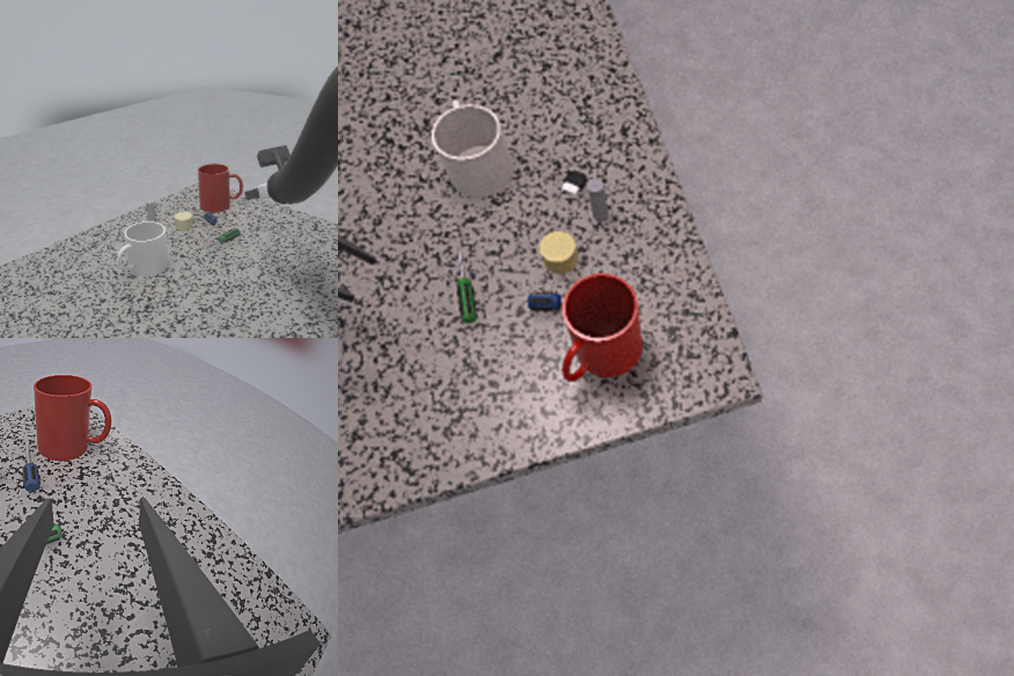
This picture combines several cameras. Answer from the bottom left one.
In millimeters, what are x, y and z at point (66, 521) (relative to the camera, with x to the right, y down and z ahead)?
(-123, 19, 284)

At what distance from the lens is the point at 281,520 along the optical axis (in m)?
1.746

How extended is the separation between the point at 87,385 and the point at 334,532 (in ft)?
7.263

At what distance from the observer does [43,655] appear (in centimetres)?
18.1

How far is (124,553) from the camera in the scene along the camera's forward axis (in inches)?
11.06

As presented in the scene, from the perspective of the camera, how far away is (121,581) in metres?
0.257

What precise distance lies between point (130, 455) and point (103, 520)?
5.67 inches

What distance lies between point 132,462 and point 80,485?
100 millimetres

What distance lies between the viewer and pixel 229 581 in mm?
297

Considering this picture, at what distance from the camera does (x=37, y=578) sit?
0.227m

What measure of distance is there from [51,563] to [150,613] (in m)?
0.119

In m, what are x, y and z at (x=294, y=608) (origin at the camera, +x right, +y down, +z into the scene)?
(0.175, 0.136, 0.294)

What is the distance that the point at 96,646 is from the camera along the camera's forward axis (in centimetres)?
20.5

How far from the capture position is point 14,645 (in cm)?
17.5

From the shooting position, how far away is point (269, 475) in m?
2.102

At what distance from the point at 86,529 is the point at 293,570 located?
5.052 feet

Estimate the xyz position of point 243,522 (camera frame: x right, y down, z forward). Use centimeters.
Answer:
(49.7, 10.9, 161.5)
